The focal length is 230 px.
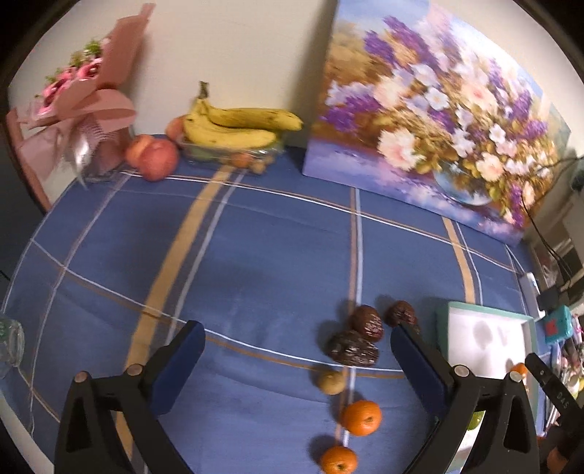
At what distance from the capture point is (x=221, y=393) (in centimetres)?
18.3

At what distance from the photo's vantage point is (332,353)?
8.11 inches

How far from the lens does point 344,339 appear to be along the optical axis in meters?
0.207

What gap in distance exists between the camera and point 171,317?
217 millimetres

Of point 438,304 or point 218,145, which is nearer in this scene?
point 438,304

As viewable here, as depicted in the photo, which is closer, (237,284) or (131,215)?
(237,284)

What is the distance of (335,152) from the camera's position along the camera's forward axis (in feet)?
1.124

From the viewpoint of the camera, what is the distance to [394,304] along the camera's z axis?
0.241m

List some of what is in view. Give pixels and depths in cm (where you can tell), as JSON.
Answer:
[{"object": "small brown fruit", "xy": [331, 381], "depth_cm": 18.9}, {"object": "clear box", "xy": [209, 154]}, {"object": "pink bouquet", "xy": [80, 106]}]

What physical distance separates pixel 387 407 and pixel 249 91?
537 mm

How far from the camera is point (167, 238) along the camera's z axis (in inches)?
10.68

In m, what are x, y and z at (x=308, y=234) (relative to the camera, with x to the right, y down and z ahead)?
(0.018, -0.030, 0.303)

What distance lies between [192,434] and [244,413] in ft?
0.204

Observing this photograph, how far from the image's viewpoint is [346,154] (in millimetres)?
341

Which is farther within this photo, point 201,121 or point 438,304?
point 201,121

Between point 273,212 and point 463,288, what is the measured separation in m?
0.325

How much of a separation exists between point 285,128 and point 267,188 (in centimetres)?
10.7

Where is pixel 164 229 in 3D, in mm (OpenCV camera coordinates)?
(-185, -38, 278)
